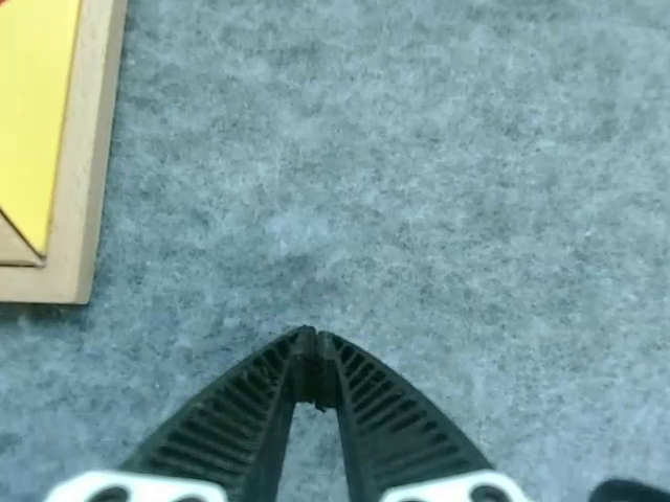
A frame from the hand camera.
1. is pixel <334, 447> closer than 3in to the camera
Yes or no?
No.
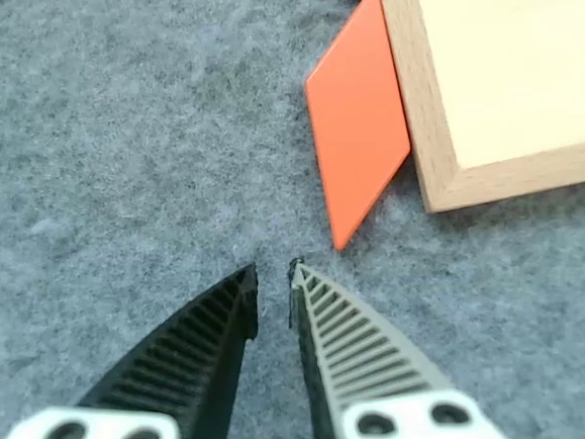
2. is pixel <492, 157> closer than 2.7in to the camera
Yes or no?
No.
